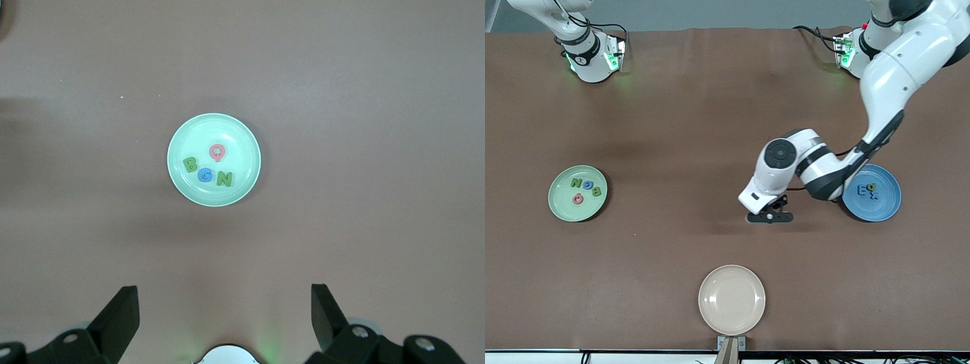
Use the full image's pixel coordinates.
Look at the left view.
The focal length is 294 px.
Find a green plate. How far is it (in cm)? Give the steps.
Location: (251, 144)
Edges: (167, 160), (260, 160)
Span in the image = 260 - 167 = 93 px
Real span: about 19.9 cm
Depth = focal length * real span / span in the image = 294 * 19.9 / 93 = 62.9 cm
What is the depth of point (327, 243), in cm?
67.2
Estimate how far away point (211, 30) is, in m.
0.599
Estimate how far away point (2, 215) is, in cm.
67.3
